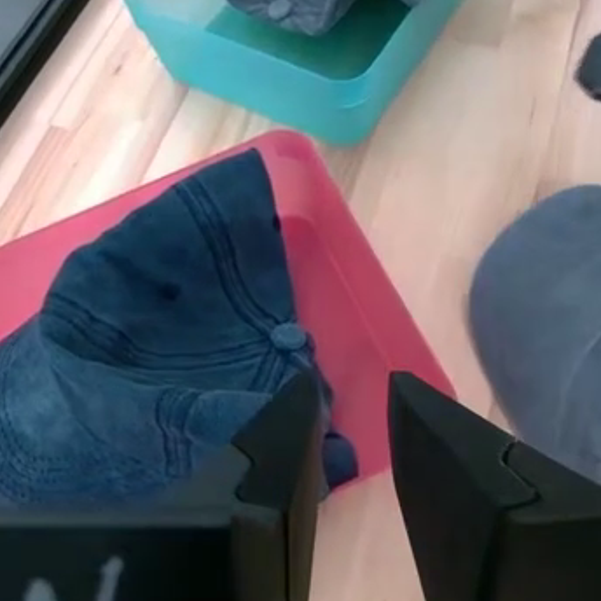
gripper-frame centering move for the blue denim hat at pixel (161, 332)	77 mm left, 47 mm down
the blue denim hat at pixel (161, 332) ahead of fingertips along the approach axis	144 mm
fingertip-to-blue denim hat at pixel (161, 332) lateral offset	77 mm left
